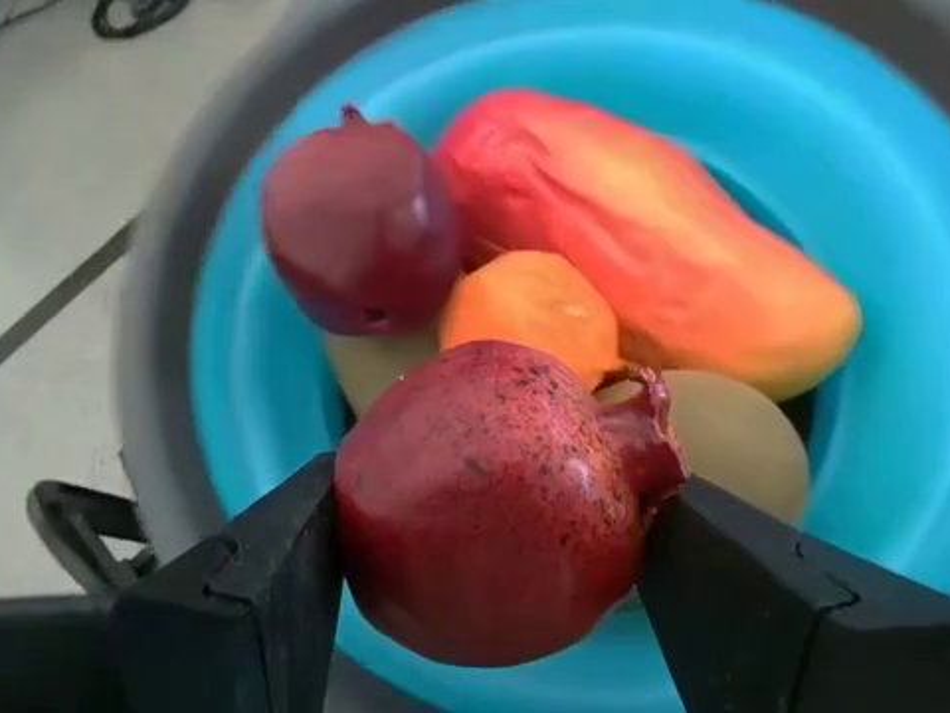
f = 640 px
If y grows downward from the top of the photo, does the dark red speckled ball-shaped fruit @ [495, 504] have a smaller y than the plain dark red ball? No.
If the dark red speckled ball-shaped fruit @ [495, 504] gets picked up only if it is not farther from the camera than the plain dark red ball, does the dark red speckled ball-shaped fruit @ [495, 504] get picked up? Yes.
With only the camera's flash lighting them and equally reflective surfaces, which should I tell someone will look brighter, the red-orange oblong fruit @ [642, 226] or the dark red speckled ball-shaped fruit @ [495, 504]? The dark red speckled ball-shaped fruit.
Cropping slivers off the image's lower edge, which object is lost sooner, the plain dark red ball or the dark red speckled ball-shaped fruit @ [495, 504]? The dark red speckled ball-shaped fruit.
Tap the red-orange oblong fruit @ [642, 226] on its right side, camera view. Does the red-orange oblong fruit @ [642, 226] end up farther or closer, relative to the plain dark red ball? Closer.
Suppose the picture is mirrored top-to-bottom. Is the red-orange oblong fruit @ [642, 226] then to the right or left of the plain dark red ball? Right.
